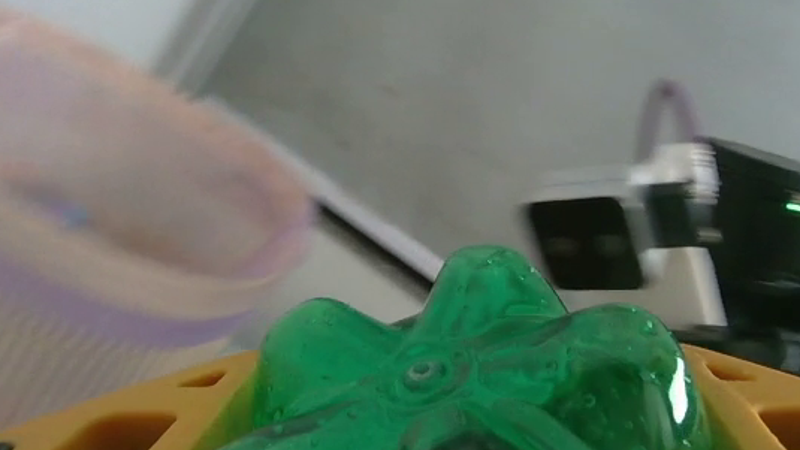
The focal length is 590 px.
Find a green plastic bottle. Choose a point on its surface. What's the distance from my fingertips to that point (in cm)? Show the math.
Where the fingertips would meet: at (463, 378), depth ≈ 9.3 cm
Green plastic bottle: at (506, 404), depth ≈ 6.1 cm
Forward = object depth − fingertip depth = 6.1 − 9.3 = -3.2 cm
Right of the fingertips ≈ 0.4 cm
Down from the fingertips ≈ -0.9 cm
Straight-line distance = √(forward² + right² + down²) = √((-3.2)² + 0.4² + (-0.9)²) = 3.3 cm
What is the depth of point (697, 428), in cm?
6.4
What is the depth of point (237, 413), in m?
0.072
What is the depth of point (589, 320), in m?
0.071
